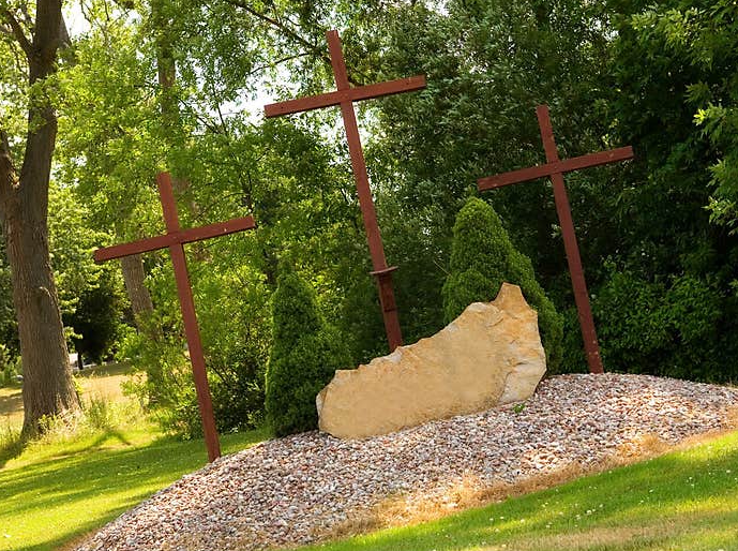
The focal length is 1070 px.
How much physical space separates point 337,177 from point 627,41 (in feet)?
21.0

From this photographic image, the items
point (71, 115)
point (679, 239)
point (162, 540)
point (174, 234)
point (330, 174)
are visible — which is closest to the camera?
point (162, 540)

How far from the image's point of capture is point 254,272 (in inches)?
773

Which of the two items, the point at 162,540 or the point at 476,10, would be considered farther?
the point at 476,10

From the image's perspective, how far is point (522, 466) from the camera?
9800 millimetres

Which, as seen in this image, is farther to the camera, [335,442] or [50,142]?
[50,142]

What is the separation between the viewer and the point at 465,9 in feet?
58.6

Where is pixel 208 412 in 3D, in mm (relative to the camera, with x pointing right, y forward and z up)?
(-1800, 11988, -1531)

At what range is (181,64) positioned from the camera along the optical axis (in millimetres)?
20146

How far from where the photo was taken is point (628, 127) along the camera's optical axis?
644 inches

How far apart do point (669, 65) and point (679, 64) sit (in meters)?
0.14

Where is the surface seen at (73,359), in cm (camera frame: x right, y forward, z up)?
(-1463, 5312, -416)

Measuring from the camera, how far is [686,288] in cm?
1495

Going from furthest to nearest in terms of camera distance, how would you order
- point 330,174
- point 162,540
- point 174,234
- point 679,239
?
point 330,174 → point 679,239 → point 174,234 → point 162,540

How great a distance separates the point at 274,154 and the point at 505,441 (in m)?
10.6

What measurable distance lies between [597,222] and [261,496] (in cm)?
877

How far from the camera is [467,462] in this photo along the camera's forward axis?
9975 millimetres

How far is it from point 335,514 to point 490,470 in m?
1.49

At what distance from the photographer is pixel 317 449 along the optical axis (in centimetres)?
1094

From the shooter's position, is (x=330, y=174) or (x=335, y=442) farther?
(x=330, y=174)

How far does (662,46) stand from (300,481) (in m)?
9.05

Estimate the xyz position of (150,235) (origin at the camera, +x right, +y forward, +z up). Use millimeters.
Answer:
(-5026, 24666, 924)

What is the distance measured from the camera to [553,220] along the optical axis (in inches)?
673
